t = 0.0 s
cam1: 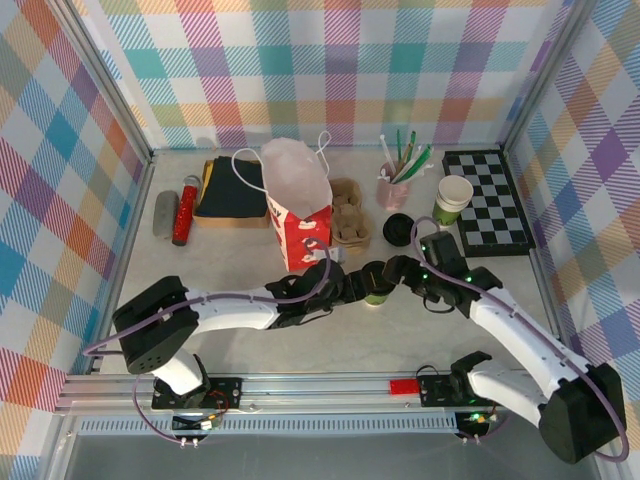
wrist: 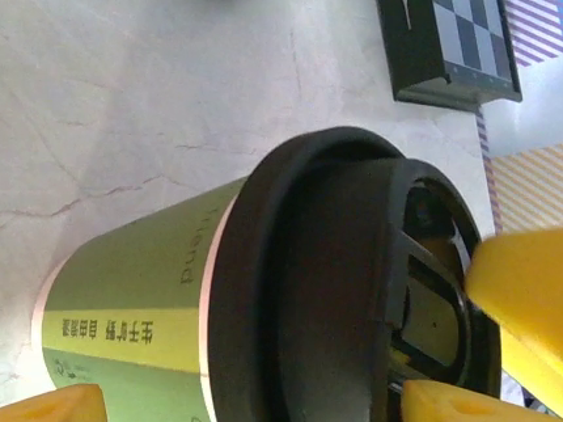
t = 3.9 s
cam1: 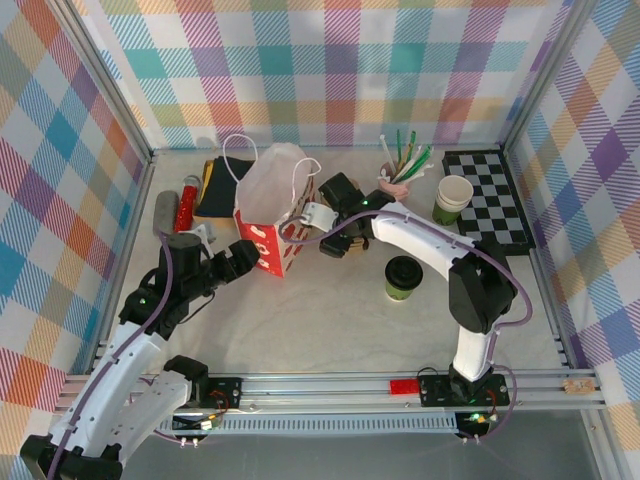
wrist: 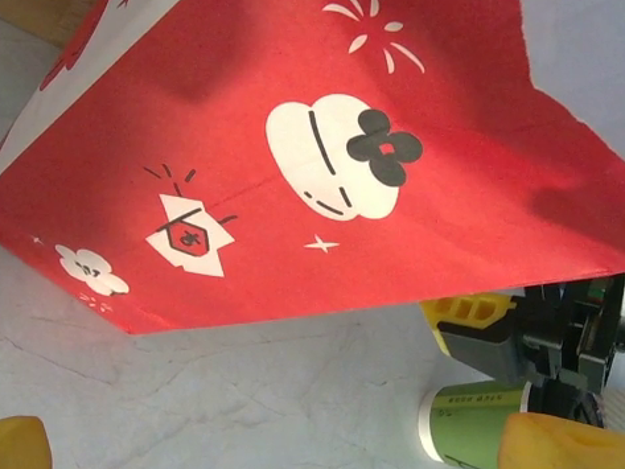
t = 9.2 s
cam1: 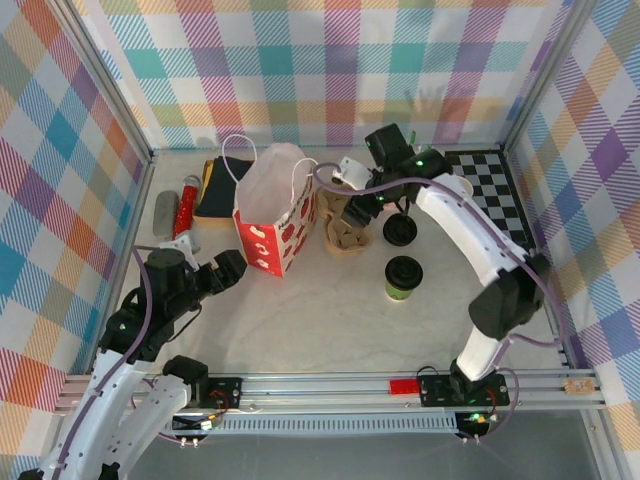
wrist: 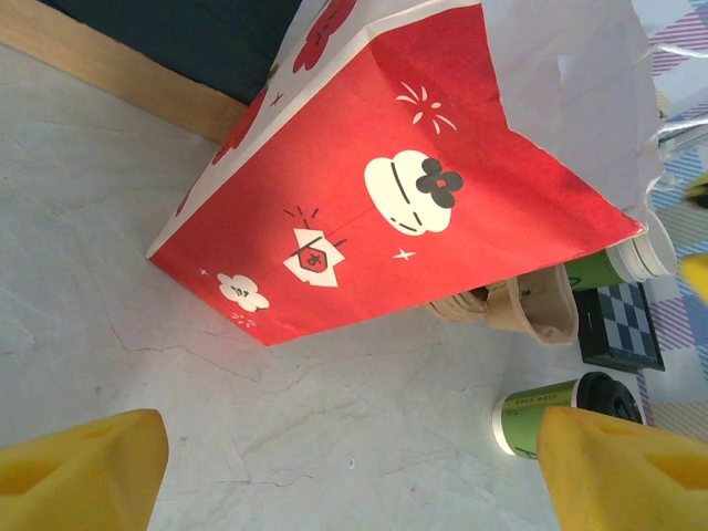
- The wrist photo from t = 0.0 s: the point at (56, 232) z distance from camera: 17 cm
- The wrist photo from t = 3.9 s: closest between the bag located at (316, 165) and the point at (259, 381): The bag located at (316, 165)
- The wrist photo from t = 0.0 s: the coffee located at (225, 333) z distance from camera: 9 cm
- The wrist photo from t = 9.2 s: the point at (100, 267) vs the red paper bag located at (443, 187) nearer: The red paper bag located at (443, 187)
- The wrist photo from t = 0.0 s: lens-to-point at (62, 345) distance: 14 cm
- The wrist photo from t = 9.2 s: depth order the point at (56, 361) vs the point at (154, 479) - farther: The point at (56, 361)
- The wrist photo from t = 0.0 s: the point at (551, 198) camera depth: 56 cm
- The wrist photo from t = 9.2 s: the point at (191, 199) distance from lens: 24 cm
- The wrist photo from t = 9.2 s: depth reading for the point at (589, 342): 62 cm
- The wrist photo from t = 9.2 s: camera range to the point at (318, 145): 17 cm
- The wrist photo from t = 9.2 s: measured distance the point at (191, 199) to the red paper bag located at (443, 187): 15 cm
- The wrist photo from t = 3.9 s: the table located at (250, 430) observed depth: 33 cm
